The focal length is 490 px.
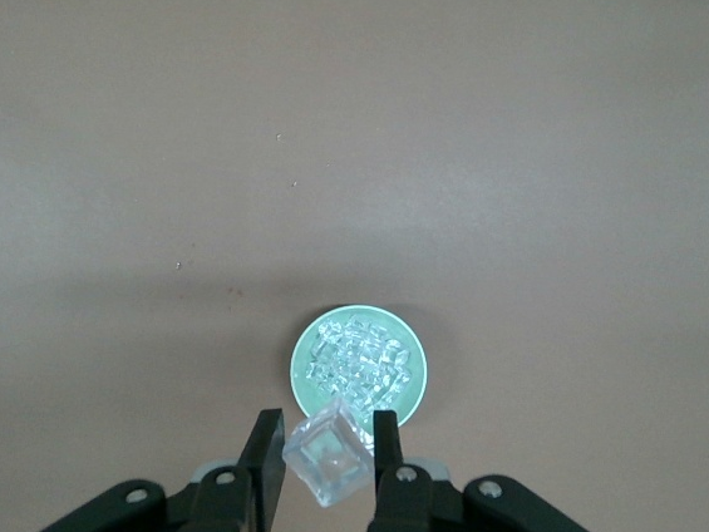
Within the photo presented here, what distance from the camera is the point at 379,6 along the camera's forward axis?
51.5 cm

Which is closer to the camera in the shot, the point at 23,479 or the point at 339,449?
the point at 339,449

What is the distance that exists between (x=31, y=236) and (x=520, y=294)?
0.537 metres

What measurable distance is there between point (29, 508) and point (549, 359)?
0.600 metres

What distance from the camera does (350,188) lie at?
20.62 inches

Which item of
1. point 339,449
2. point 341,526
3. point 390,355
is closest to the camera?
point 339,449

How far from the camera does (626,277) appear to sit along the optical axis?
52.3 centimetres

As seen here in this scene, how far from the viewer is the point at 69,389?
1.764 ft

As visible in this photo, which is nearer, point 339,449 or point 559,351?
point 339,449

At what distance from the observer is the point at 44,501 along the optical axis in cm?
54.4

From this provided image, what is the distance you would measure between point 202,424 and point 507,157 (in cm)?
44.3

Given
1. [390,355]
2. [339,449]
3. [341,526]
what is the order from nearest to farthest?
1. [339,449]
2. [390,355]
3. [341,526]

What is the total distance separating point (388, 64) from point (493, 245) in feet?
0.739

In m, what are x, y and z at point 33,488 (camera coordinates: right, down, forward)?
(-0.358, 0.249, 0.543)

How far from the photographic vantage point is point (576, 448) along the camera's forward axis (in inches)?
20.95

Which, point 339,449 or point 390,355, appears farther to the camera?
point 390,355

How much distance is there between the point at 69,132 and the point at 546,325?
560 millimetres

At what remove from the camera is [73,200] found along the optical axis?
1.734ft

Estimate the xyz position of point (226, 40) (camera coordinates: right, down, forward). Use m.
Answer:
(-0.138, -0.243, 0.519)

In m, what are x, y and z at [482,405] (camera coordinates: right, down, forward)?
(0.140, 0.153, 0.532)

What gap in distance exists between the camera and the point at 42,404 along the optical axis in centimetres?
53.9

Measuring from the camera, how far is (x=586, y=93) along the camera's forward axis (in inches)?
20.29

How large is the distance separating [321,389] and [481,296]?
19.7cm
